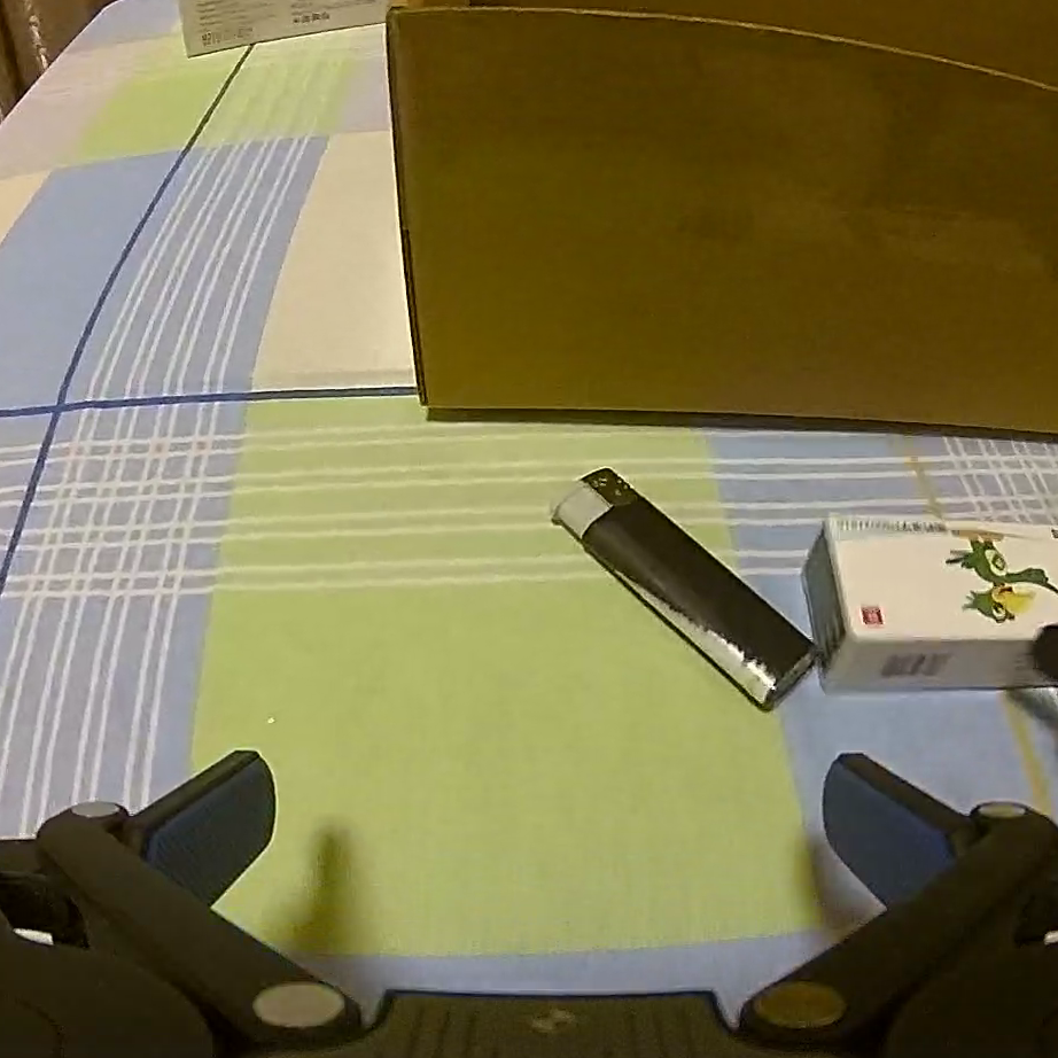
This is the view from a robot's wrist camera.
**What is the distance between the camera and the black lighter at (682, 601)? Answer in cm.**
22.0

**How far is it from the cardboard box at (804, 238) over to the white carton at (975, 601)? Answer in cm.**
10.3

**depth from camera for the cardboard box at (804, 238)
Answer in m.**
0.203

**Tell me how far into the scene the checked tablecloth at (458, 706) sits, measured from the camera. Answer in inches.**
8.2

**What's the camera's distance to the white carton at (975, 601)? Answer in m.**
0.199

